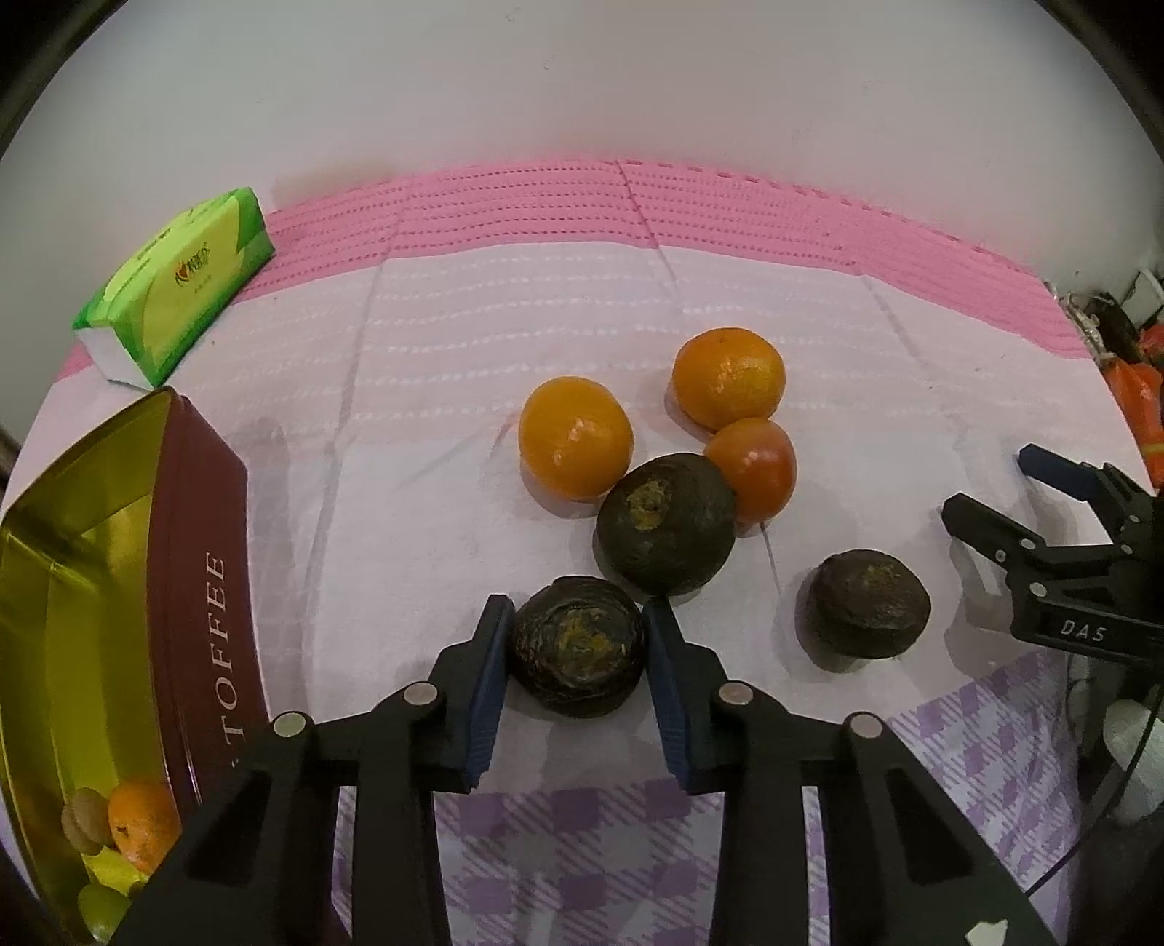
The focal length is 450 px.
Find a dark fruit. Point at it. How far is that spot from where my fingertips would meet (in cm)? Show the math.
Where the fingertips would meet: at (579, 612), depth ~ 13.1 cm
Dark fruit: at (575, 648), depth ~ 10.1 cm
Ahead = object depth - fingertip depth = 10.1 - 13.1 = -3.0 cm
Right of the fingertips ~ -0.1 cm
Down from the fingertips ~ 0.1 cm
Total distance = sqrt(ahead**2 + right**2 + down**2) = sqrt((-3.0)**2 + (-0.1)**2 + 0.1**2) = 3.0 cm
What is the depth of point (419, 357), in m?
0.17
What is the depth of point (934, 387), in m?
0.18
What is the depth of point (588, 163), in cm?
28.1
